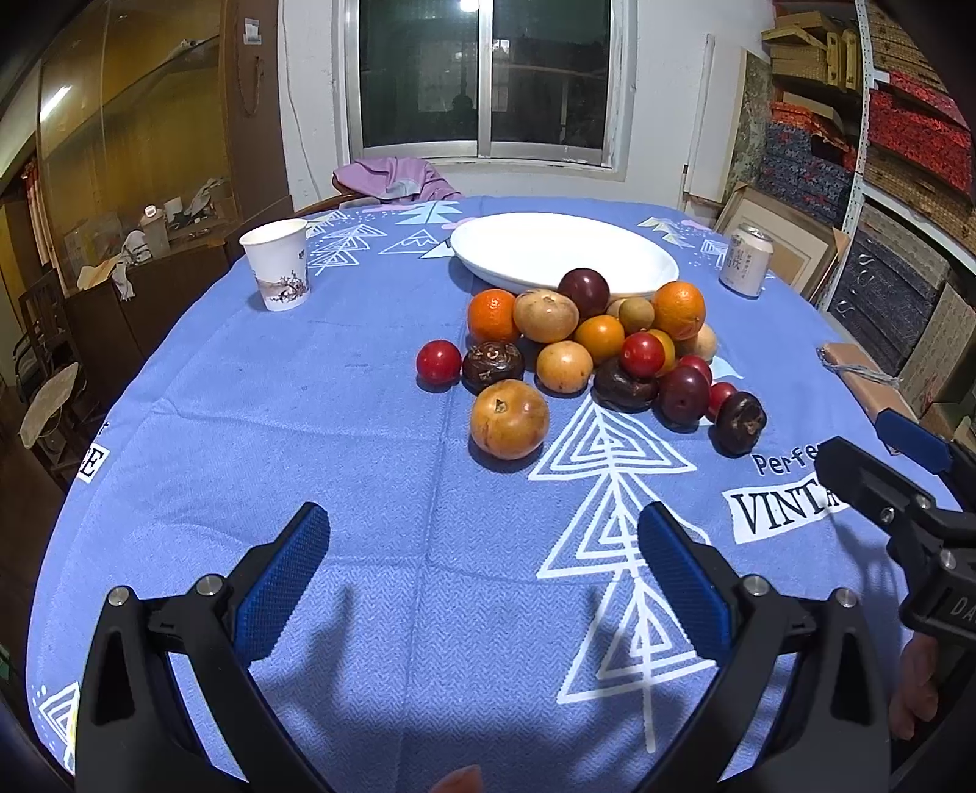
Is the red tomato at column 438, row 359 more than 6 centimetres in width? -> No
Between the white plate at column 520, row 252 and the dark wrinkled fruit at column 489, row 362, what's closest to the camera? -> The dark wrinkled fruit
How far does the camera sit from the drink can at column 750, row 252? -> 36.8 centimetres
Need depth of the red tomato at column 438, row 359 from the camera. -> 24.8 centimetres
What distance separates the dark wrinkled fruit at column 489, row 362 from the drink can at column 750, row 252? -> 40.1 centimetres
